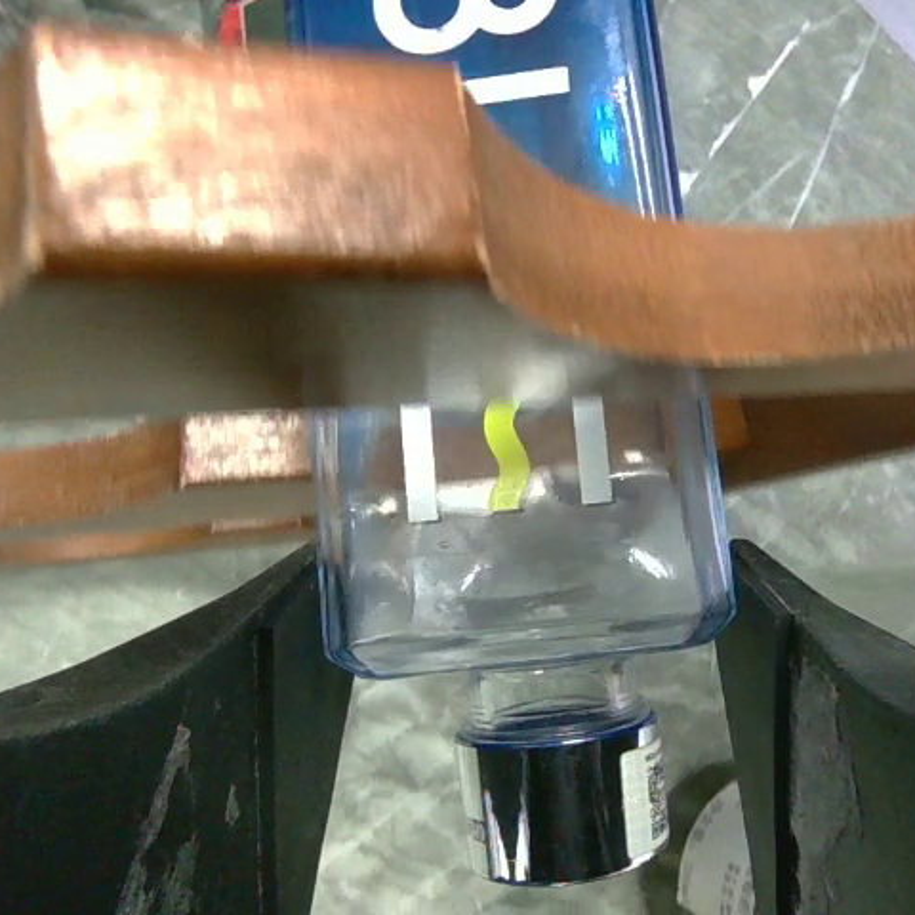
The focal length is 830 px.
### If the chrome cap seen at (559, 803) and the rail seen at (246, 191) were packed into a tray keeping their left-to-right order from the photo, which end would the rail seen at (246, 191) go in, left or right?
Left

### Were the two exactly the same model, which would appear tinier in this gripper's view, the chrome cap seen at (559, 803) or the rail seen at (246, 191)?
The chrome cap

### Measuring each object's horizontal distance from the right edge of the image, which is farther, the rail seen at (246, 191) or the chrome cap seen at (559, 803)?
The rail

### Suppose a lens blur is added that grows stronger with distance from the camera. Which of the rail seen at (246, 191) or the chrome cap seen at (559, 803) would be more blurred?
The chrome cap

